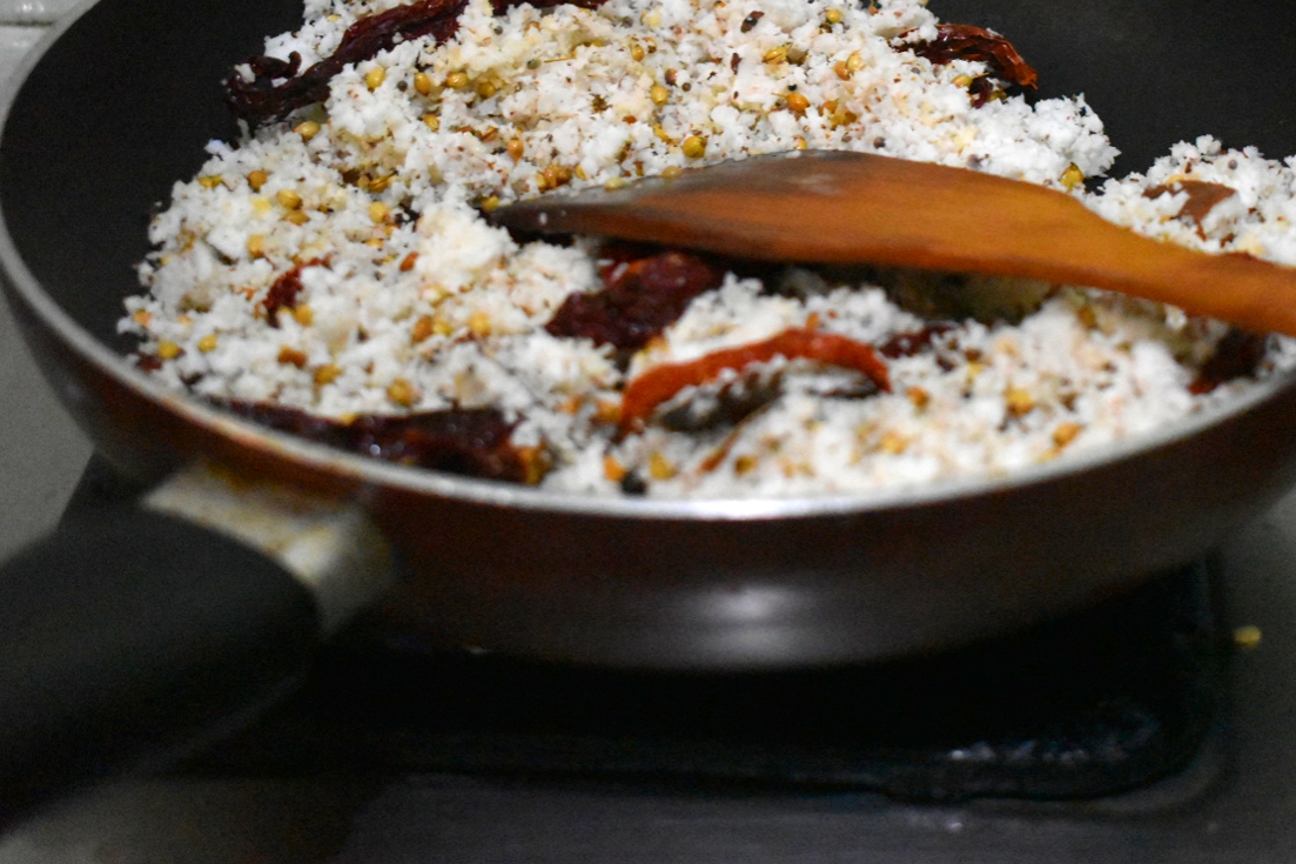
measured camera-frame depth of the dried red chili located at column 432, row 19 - 0.437 metres
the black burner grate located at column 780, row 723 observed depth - 0.343 metres
